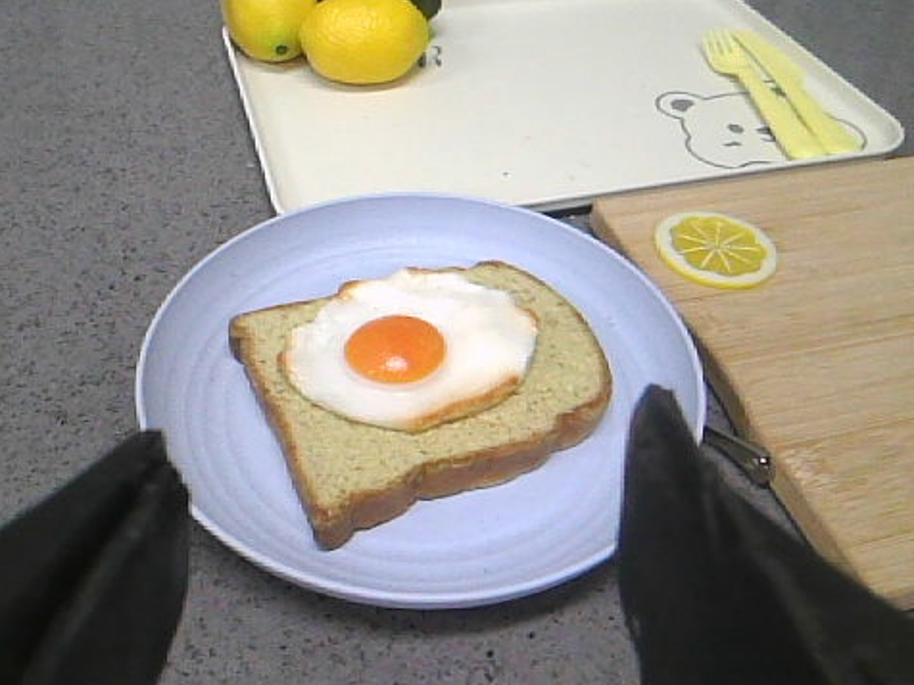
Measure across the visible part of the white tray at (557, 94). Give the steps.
Physical size ~ 37.8 cm
Opposite edges: (250, 123), (831, 71)
Size in the image = sqrt((831 - 250)**2 + (123 - 71)**2) = 583 px
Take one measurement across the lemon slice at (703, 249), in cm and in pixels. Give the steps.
Physical size ~ 5.8 cm
Opposite edges: (657, 249), (774, 249)
Size in the image = 774 - 657 = 117 px
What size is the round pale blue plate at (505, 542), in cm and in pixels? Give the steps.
Physical size ~ 21.7 cm
Opposite edges: (137, 401), (703, 401)
Size in the image = 703 - 137 = 566 px
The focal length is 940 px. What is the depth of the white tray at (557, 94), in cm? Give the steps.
Depth = focal length * physical size / size in the image = 940 * 37.8 / 583 = 60.9 cm
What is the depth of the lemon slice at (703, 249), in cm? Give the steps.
Depth = focal length * physical size / size in the image = 940 * 5.8 / 117 = 46.6 cm
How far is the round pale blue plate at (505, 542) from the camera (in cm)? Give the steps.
Depth = focal length * physical size / size in the image = 940 * 21.7 / 566 = 36.0 cm
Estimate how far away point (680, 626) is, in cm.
9.7
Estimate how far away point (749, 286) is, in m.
0.44
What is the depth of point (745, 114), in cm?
59.5
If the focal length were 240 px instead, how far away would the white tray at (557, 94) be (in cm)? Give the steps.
Depth = focal length * physical size / size in the image = 240 * 37.8 / 583 = 15.6 cm
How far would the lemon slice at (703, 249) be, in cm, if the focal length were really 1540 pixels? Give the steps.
Depth = focal length * physical size / size in the image = 1540 * 5.8 / 117 = 76.3 cm
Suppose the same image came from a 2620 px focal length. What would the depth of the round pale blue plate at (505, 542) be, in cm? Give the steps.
Depth = focal length * physical size / size in the image = 2620 * 21.7 / 566 = 100.4 cm
